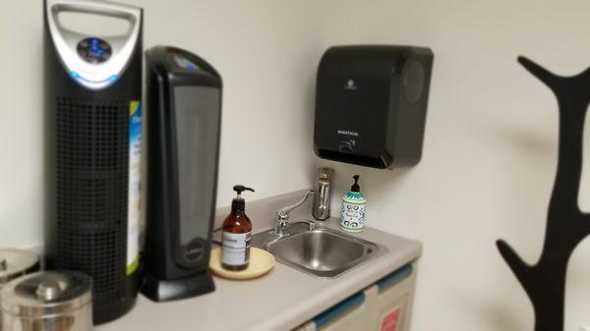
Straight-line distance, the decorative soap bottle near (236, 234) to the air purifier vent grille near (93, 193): 1.3 feet.
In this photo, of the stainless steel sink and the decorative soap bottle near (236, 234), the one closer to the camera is the decorative soap bottle.
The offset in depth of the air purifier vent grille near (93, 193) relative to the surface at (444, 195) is -2.0 feet.
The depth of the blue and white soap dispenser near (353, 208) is 6.5 feet.
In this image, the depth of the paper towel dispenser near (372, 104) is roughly 5.7 feet.
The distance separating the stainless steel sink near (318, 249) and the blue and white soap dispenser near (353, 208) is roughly 0.6 feet.
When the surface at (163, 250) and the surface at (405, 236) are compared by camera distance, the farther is the surface at (405, 236).
